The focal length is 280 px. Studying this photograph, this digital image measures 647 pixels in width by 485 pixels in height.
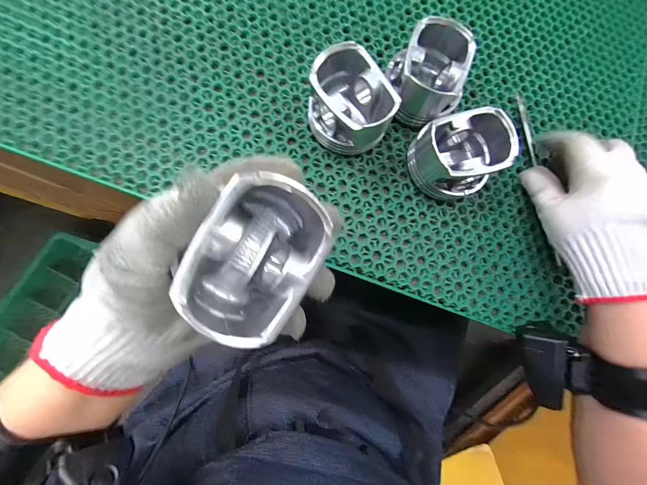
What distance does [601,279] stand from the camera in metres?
0.20

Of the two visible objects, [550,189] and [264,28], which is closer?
[550,189]

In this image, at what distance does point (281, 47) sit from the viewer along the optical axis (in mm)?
271

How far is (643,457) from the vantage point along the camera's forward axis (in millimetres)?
191

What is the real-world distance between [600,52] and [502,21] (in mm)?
120

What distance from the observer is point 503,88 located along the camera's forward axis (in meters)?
0.29

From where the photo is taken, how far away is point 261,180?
121 millimetres

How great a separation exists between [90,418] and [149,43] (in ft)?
1.00

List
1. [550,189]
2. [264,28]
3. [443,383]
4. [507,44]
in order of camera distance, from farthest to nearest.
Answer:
[443,383] → [507,44] → [264,28] → [550,189]

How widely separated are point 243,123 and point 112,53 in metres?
0.13

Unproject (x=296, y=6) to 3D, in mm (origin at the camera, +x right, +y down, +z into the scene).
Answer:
(-27, -238, 278)

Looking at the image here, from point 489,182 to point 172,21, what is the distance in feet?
1.13

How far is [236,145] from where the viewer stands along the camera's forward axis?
0.837 feet

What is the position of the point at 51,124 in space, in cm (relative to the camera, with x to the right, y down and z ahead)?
(-23.5, -10.3, 23.8)

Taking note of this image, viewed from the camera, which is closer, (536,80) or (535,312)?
(535,312)

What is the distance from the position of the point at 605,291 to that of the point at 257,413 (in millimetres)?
316

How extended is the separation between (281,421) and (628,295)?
0.994ft

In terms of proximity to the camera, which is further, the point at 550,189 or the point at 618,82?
the point at 618,82

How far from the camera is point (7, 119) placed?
0.768 feet

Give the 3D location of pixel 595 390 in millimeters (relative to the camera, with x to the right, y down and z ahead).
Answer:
(213, 116, 215)

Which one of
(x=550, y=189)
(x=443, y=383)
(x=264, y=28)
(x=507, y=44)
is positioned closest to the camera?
(x=550, y=189)

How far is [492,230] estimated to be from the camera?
0.27m

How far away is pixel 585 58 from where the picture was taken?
1.013ft
